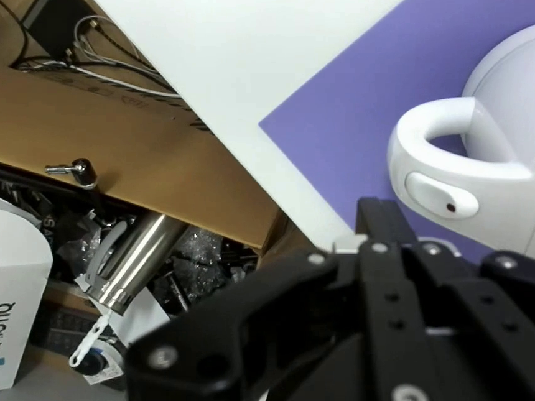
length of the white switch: 3.6 cm
